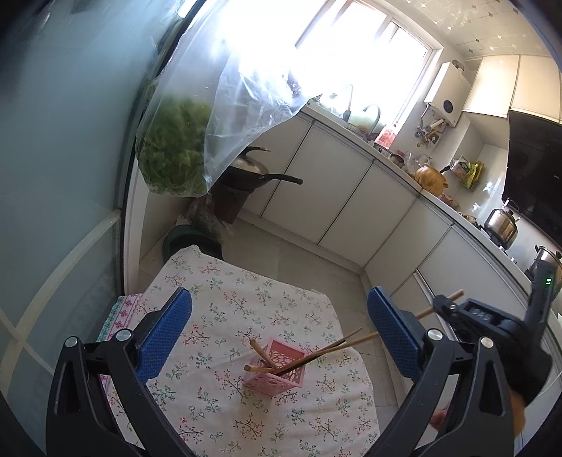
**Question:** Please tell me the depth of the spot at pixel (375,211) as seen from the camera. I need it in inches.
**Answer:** 48.3 inches.

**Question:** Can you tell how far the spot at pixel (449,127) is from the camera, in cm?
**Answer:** 128.3 centimetres.

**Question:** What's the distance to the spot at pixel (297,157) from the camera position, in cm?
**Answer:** 110.1 centimetres.

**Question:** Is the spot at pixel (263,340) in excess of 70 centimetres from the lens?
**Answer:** No.

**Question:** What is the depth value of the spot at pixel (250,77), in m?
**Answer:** 0.177 metres.

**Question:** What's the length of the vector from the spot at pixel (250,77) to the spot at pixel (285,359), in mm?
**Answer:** 426 millimetres.

